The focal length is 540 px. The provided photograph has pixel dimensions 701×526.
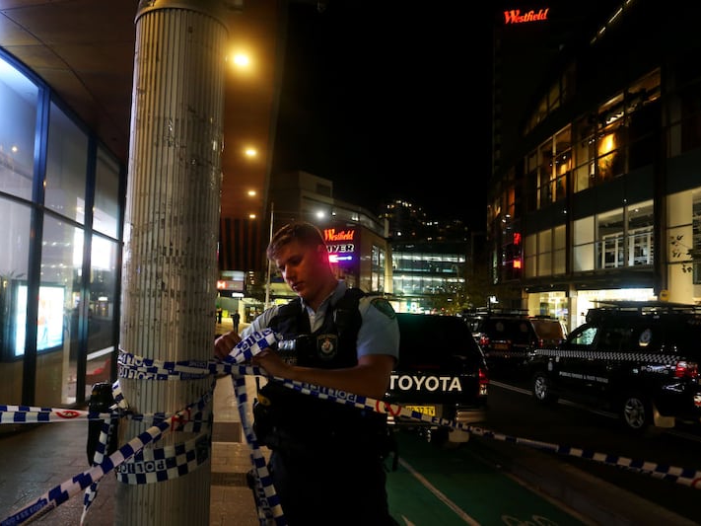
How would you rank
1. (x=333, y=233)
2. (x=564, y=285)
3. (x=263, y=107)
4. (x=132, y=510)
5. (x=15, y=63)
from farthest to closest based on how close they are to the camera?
1. (x=333, y=233)
2. (x=564, y=285)
3. (x=263, y=107)
4. (x=15, y=63)
5. (x=132, y=510)

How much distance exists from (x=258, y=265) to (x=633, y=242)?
16.3 m

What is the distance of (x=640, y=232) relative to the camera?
76.3 ft

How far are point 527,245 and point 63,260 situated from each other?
1207 inches

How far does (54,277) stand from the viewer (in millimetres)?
8143

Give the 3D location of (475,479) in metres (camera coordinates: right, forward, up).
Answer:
(1.45, 6.31, -2.51)

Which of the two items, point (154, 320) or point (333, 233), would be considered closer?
point (154, 320)

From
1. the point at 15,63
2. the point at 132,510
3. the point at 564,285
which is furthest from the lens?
the point at 564,285

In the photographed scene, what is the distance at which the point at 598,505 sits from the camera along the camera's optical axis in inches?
194

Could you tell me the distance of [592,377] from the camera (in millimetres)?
10226

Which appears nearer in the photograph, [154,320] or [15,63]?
[154,320]

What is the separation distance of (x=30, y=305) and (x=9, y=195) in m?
1.49

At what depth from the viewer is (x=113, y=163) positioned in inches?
422

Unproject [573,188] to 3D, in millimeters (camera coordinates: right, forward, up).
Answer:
(11669, 28494, 3873)

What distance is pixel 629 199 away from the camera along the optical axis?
2383cm

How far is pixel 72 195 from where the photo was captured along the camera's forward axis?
8690 millimetres

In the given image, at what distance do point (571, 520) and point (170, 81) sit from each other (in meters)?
5.14

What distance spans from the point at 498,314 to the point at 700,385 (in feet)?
33.7

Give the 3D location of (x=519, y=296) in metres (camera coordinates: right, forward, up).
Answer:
(11.14, 35.93, -2.22)

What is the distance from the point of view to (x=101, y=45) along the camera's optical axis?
564 cm

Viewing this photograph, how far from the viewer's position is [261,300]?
162 ft

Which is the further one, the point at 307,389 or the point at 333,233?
the point at 333,233

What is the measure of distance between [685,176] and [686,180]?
162mm
